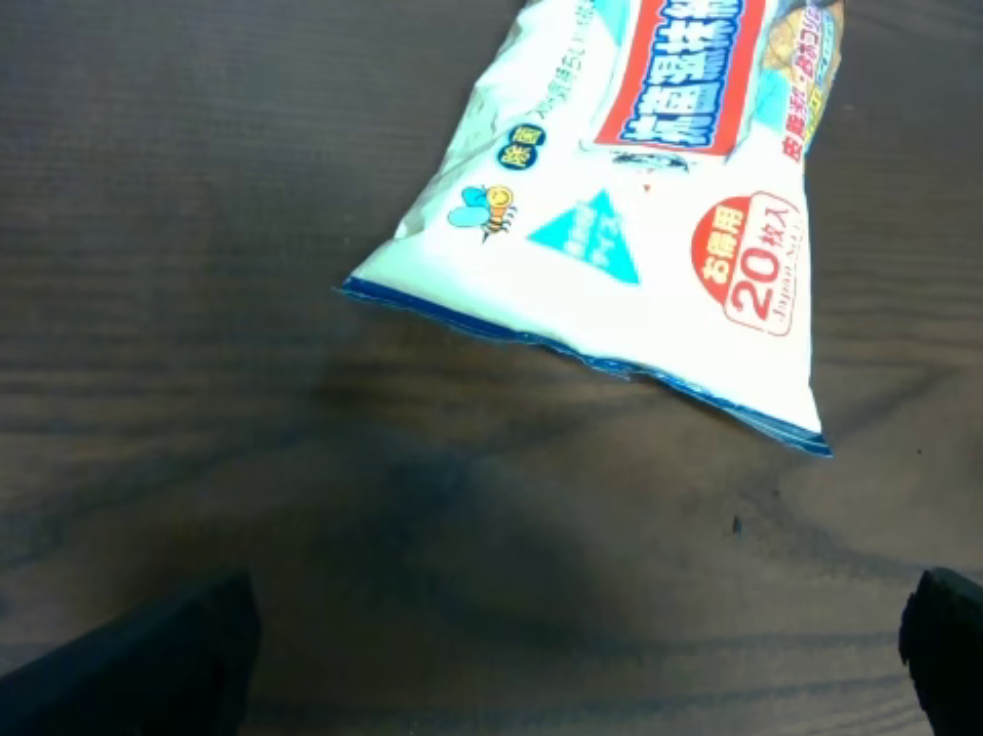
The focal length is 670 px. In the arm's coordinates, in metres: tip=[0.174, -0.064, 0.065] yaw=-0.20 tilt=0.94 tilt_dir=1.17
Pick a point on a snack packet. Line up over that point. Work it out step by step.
Snack packet: pixel (602, 238)
Going straight down, the gripper lands at: (485, 642)
Offset right in the image ≈ 0.019 m
Offset up in the image ≈ 0.101 m
Image right, in the arm's axes = (cos(yaw), sin(yaw)) = (cos(-0.20), sin(-0.20)) = (0.980, -0.199)
Image up, in the arm's axes = (-sin(yaw), cos(yaw)) = (0.199, 0.980)
Move = offset right × image right + offset up × image up = 0.019 × (0.980, -0.199) + 0.101 × (0.199, 0.980) = (0.039, 0.095) m
Goal = tip + move = (0.174, -0.064) + (0.039, 0.095) = (0.213, 0.031) m
Distance to move = √(0.039² + 0.095²) = 0.103 m
Already lined up (within 0.02 m)? 0.103 ≥ 0.02, so no
